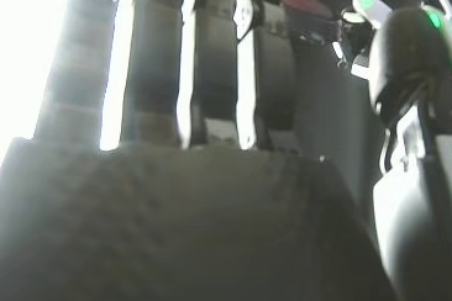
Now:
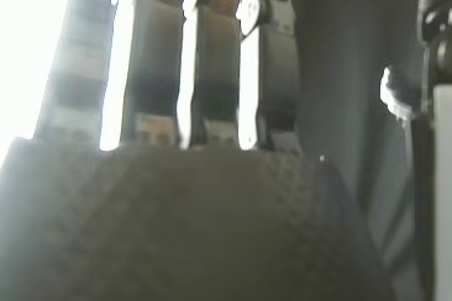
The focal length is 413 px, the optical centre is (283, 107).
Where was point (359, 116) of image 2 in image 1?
[358, 103]
